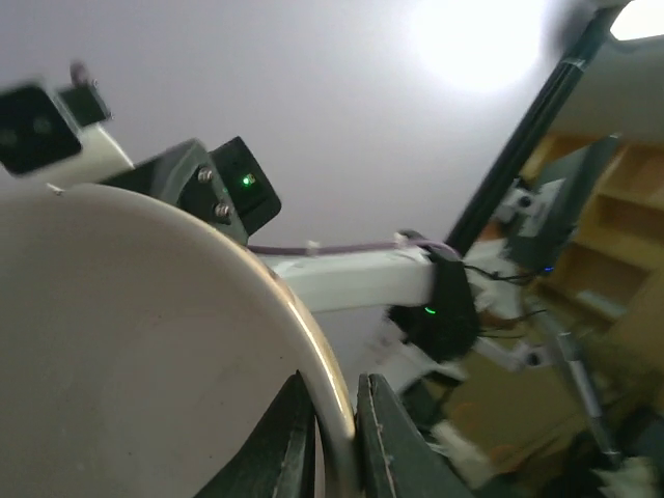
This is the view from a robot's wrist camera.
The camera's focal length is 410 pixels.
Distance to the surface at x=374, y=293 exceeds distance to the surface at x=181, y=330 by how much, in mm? Around 255 millimetres
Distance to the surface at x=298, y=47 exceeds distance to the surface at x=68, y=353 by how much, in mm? Around 411 millimetres
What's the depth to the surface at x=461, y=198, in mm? Around 668 millimetres
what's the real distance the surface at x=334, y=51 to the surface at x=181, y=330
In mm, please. Around 516 millimetres
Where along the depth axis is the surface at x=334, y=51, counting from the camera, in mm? Around 544 millimetres
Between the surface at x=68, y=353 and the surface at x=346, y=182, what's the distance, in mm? Around 521 millimetres
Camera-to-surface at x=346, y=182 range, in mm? Around 616 millimetres
